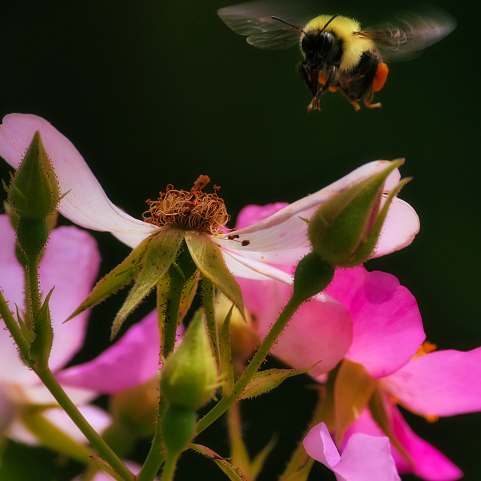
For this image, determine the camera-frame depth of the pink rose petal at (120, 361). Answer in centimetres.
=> 13.1 cm
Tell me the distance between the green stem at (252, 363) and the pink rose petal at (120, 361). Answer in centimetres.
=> 3.5 cm
